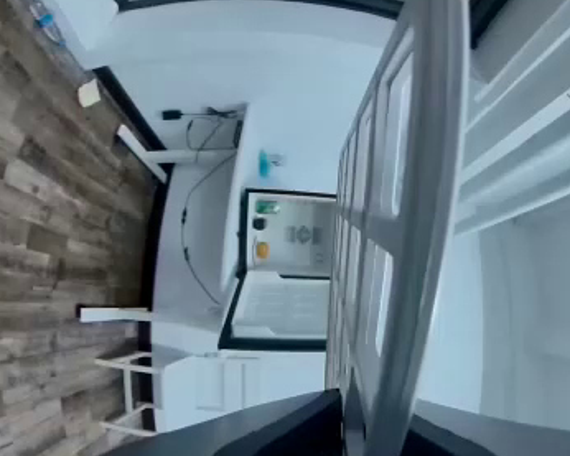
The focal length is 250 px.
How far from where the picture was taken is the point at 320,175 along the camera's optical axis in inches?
67.72

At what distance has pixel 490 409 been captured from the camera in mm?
1226

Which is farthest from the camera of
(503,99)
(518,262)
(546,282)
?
(518,262)

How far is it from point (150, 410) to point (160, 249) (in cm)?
105.8

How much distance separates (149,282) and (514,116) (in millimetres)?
2272

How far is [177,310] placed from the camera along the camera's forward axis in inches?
59.98

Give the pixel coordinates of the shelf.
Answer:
[402, 224]

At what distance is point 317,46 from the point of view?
88.1 cm

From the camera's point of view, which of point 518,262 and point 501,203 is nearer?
point 501,203

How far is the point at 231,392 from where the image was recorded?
4.534 ft

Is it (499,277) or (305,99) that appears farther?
(499,277)

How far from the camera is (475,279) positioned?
1529 millimetres

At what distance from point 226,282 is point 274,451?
3.259ft

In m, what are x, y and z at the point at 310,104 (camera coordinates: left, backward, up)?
(-0.105, -1.191, 0.611)

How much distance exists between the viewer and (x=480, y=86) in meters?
0.833

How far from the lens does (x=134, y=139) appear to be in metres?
1.340

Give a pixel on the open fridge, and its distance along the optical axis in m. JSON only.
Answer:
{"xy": [292, 241], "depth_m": 1.370}

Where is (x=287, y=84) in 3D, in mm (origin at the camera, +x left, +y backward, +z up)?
(11, -1096, 653)

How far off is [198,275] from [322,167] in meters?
1.059
